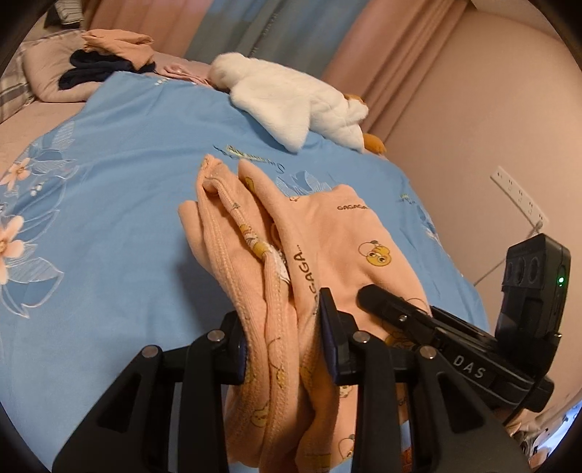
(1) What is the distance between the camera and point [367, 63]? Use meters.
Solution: 1.074 m.
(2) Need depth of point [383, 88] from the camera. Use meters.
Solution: 1.199 m.
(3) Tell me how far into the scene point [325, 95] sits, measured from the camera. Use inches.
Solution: 22.6 in.
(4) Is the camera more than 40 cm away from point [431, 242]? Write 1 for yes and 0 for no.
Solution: 1
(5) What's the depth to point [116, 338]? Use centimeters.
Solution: 13.6 cm.
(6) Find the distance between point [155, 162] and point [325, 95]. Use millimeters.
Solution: 521 mm.
